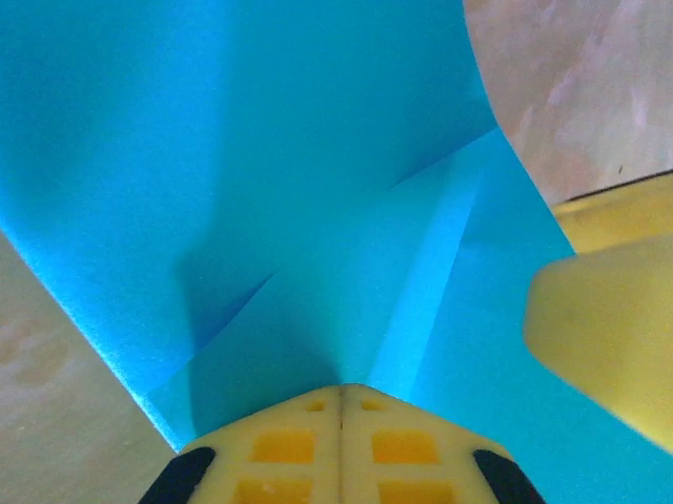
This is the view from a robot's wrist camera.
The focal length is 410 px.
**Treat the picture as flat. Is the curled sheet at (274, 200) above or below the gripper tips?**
above

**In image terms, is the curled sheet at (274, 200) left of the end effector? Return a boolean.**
true

